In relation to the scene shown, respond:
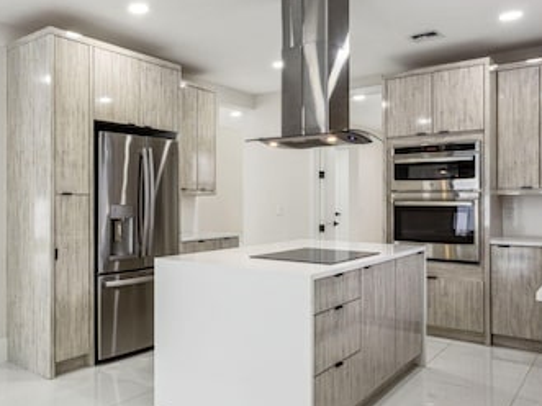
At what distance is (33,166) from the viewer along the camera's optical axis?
128 inches

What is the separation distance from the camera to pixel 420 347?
3.87m

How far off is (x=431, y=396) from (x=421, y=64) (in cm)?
329

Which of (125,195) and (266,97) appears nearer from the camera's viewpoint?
(125,195)

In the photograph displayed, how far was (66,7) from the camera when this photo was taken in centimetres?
327

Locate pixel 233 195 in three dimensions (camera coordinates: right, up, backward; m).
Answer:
(-0.61, 0.11, -7.40)

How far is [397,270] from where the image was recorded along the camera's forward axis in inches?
135

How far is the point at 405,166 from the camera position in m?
4.82

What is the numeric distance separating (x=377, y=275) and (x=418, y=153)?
199 cm

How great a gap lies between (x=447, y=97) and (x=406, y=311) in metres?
2.07

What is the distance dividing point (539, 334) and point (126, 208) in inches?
135

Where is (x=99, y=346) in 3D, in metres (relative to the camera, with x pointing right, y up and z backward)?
(-1.31, -1.10, -3.52)

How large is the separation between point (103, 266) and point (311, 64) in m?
2.08

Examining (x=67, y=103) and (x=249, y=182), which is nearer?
(x=67, y=103)

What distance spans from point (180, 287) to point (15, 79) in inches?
84.0

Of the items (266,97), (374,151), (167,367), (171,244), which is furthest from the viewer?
(374,151)

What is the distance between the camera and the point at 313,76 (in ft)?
10.2

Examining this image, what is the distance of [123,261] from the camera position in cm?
370

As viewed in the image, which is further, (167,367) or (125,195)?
(125,195)

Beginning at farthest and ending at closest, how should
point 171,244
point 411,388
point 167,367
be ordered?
1. point 171,244
2. point 411,388
3. point 167,367

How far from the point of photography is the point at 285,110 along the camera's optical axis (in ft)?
10.5

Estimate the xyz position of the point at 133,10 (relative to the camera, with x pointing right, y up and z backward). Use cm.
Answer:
(-103, 143, -345)

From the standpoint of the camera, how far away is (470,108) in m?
4.58
